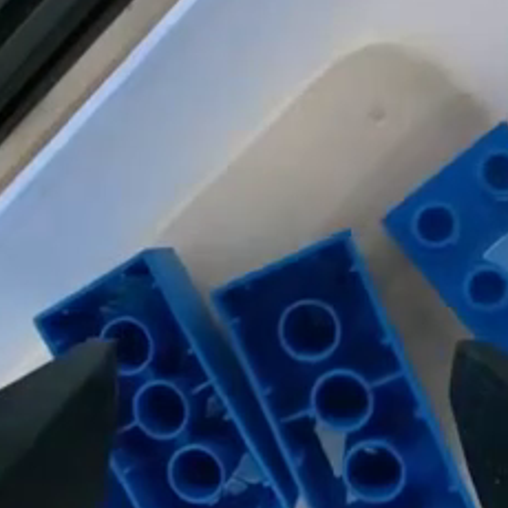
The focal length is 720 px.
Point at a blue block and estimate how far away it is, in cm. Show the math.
Position in the image: (312, 336)
Endpoints: (277, 436), (414, 375)
Apparent size = √((414 - 277)² + (436 - 375)²) = 150 px
Real size ≈ 3.1 cm
Distance = focal length · real size / apparent size = 720 · 3.1 / 150 = 14.9 cm
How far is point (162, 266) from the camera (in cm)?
15.6
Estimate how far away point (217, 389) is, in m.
0.150
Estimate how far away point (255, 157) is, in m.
0.175
